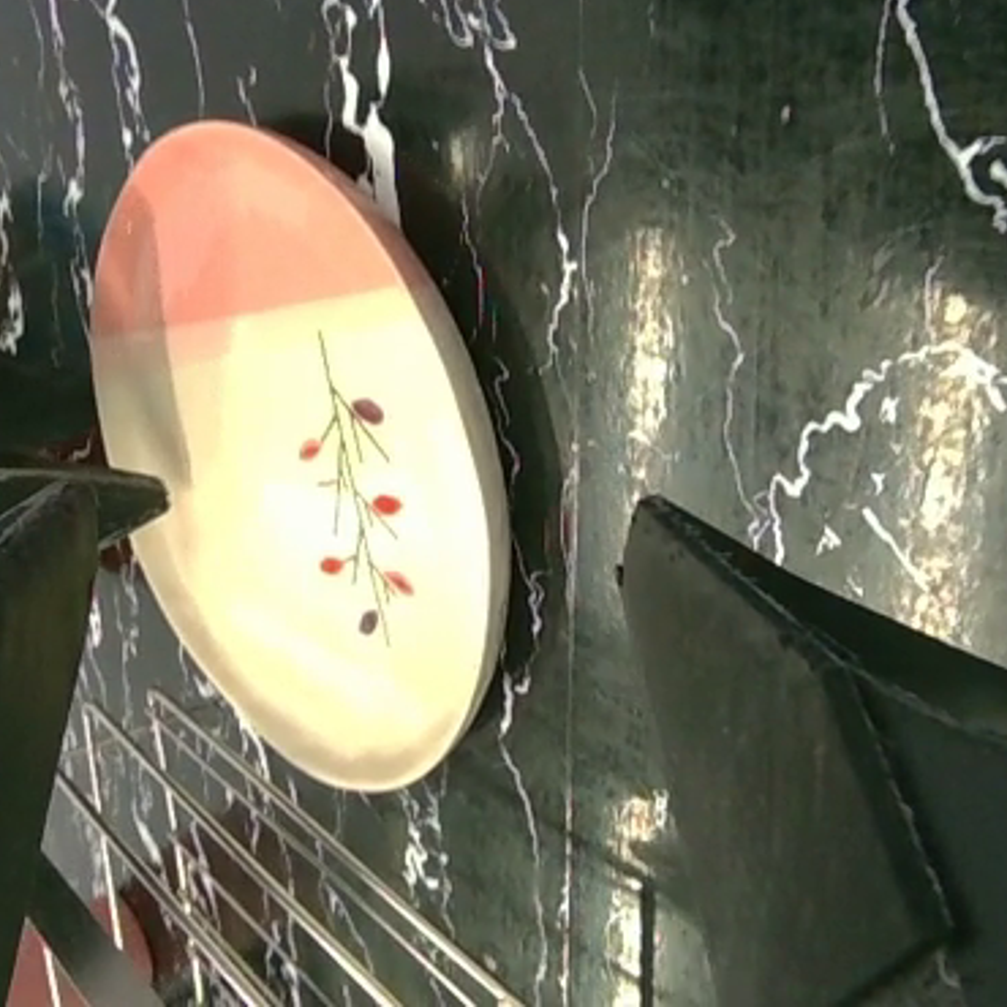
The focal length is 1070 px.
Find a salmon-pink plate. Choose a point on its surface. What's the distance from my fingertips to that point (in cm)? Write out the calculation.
Where the fingertips would meet: pixel (349, 504), depth: about 14.9 cm
Salmon-pink plate: pixel (281, 368), depth: about 32.5 cm
Forward = object depth - fingertip depth = 32.5 - 14.9 = 17.6 cm
Right of the fingertips: about -2.3 cm
Down from the fingertips: about -1.8 cm
Distance = sqrt(forward^2 + right^2 + down^2) = sqrt(17.6^2 + (-2.3)^2 + (-1.8)^2) = 17.8 cm
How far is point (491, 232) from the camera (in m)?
0.25
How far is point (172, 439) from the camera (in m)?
0.39
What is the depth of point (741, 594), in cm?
9.9
